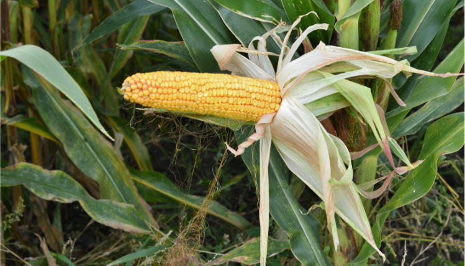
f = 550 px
- camera-to-green corn leaf at pixel 423,174 distance: 61.1 centimetres
- camera-to-pale husk leaf at pixel 307,162 distance: 62.4 centimetres
- camera-to-point 298,78 distance: 58.5 centimetres
- camera-to-point 235,19 distance: 64.9 centimetres
- camera-to-point 441,107 distance: 73.1 centimetres
